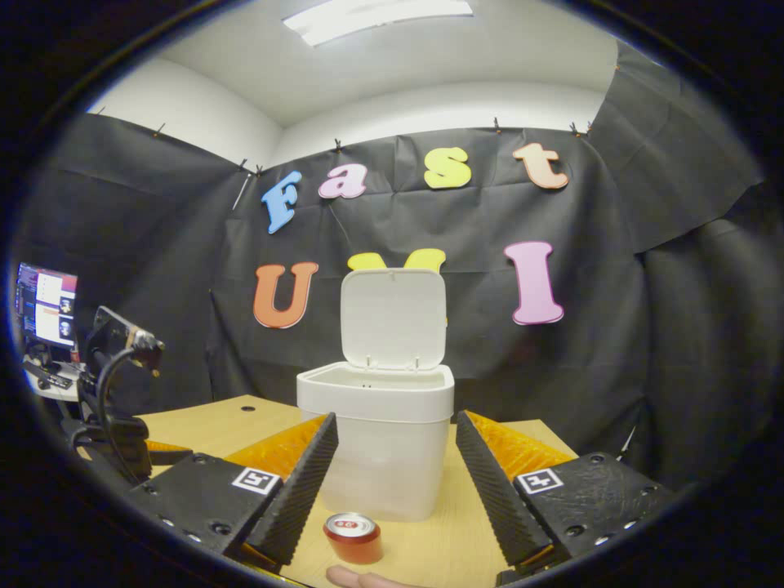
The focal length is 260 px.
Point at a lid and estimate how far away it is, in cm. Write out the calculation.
Position in the image: (392, 296)
Edges: (340, 318), (445, 318)
Span in pixels = 445 - 340 = 105 px
Real span ≈ 19.1 cm
Distance = focal length * real span / span in pixels = 260 * 19.1 / 105 = 47.3 cm
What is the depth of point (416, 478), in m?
0.254
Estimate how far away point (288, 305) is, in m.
0.958
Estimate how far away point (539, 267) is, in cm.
73.9
